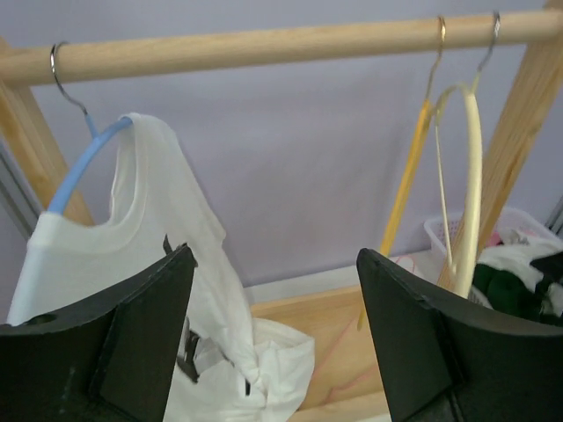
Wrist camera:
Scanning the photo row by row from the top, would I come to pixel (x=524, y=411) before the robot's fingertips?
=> No.
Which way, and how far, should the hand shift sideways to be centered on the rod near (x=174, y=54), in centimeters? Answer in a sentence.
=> Taken left-right from the claw, the rod near (x=174, y=54) is located 8.7cm to the left.
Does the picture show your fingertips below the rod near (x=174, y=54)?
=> Yes.
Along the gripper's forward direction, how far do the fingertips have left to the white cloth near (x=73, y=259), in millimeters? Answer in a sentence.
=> In the gripper's forward direction, the gap from the tips to the white cloth near (x=73, y=259) measures 55mm.
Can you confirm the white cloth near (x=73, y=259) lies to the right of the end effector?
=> No
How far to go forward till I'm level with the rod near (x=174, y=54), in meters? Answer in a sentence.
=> The approach-axis offset between the TCP and the rod near (x=174, y=54) is 0.194m.
